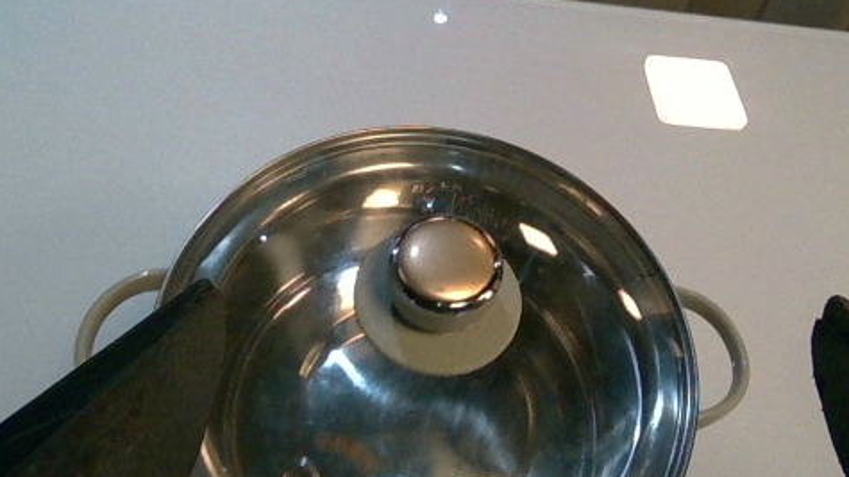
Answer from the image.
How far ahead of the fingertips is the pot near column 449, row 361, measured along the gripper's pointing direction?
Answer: 12.5 cm
